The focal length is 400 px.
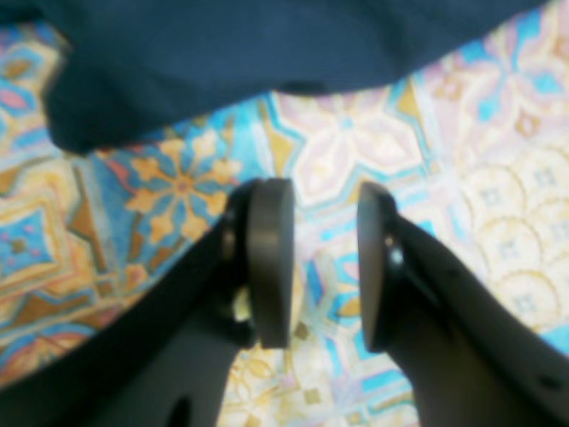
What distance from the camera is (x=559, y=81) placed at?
0.640ft

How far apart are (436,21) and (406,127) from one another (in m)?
0.053

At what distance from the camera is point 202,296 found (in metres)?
0.077

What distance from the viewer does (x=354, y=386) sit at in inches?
7.48

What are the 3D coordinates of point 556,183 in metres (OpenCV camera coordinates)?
(0.138, -0.015, 0.190)

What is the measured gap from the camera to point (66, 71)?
0.205 meters

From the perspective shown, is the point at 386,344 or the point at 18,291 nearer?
the point at 386,344

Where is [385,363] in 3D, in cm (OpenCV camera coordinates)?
(5.0, 7.5, 19.0)

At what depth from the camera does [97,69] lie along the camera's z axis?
0.203 metres

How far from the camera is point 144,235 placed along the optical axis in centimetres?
20.8

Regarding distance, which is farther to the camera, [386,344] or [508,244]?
[508,244]

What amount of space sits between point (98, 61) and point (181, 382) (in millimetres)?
182

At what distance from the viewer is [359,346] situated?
192 millimetres

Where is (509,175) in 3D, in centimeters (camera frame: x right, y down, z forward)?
(11.4, -1.9, 19.3)

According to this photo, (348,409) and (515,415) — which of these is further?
(348,409)

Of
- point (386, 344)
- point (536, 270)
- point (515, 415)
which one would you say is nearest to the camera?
point (515, 415)

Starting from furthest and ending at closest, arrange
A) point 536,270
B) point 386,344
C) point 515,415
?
1. point 536,270
2. point 386,344
3. point 515,415

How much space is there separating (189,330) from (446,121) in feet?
0.578

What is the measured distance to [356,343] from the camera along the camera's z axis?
19.2cm

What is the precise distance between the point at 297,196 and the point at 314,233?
0.021 meters

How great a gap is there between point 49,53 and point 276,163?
0.430ft

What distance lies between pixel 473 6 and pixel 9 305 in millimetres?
277

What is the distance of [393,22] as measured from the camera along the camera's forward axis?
0.197 metres
